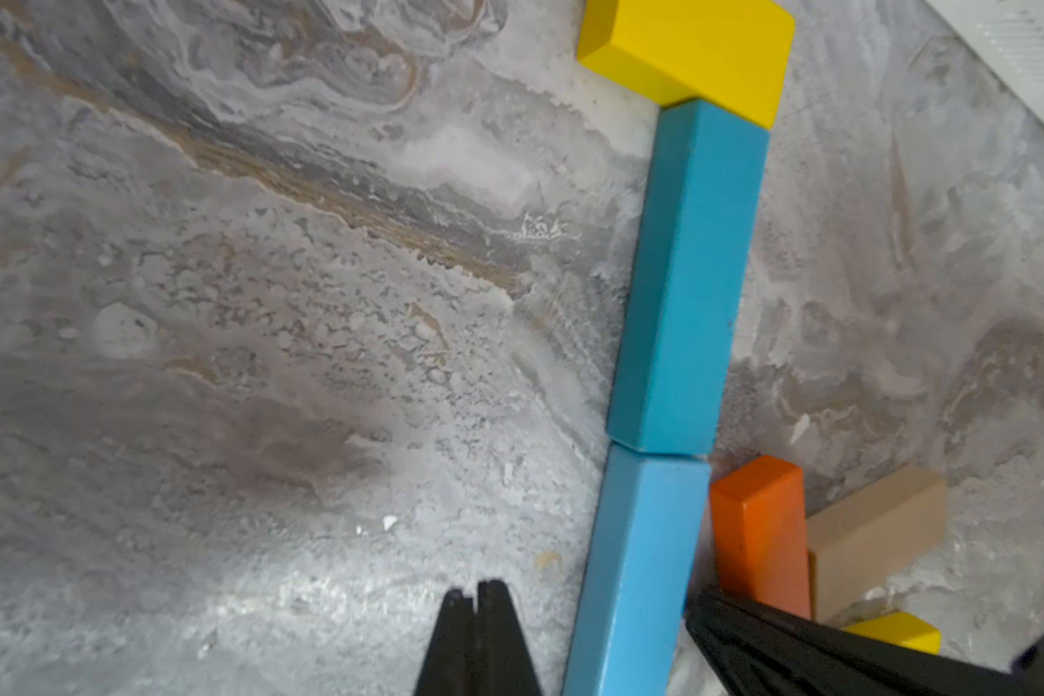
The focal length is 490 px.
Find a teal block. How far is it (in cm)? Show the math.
Pixel: (709, 147)
Endpoints: (633, 269), (741, 288)
Size in pixels = √((741 - 633)² + (288 - 269)²) = 110 px
Real size ≈ 3.2 cm
Distance = focal length × real size / size in pixels = 490 × 3.2 / 110 = 14.3 cm
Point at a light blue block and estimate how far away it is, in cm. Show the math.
Pixel: (656, 487)
Endpoints: (581, 595), (681, 614)
Size in pixels = √((681 - 581)² + (614 - 595)²) = 102 px
Real size ≈ 3.1 cm
Distance = focal length × real size / size in pixels = 490 × 3.1 / 102 = 14.9 cm
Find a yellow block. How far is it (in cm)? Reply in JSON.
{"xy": [685, 34], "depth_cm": 12.2}
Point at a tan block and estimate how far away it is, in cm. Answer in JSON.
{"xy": [870, 532], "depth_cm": 18.6}
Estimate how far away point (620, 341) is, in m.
0.14
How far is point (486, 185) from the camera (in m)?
0.12
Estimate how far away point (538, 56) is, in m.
0.12
